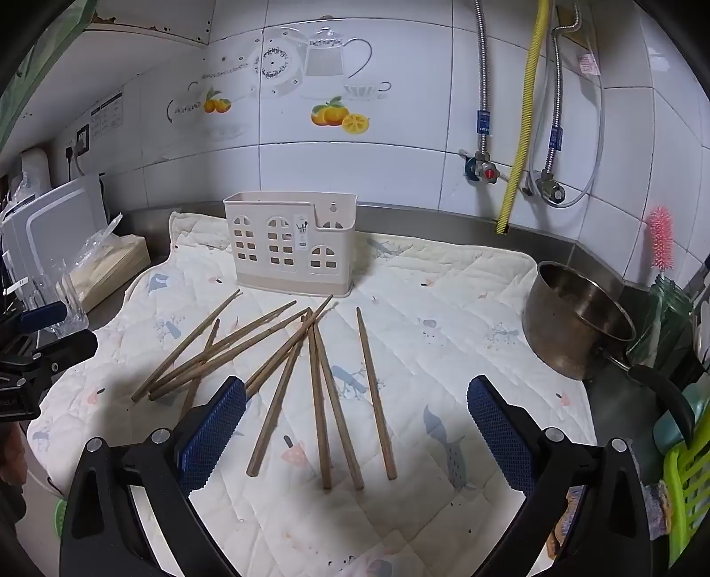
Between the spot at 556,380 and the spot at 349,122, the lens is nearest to the spot at 556,380.
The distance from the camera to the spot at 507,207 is 41.0 cm.
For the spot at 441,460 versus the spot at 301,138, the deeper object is the spot at 301,138.
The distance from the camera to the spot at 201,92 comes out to 35.2 cm.
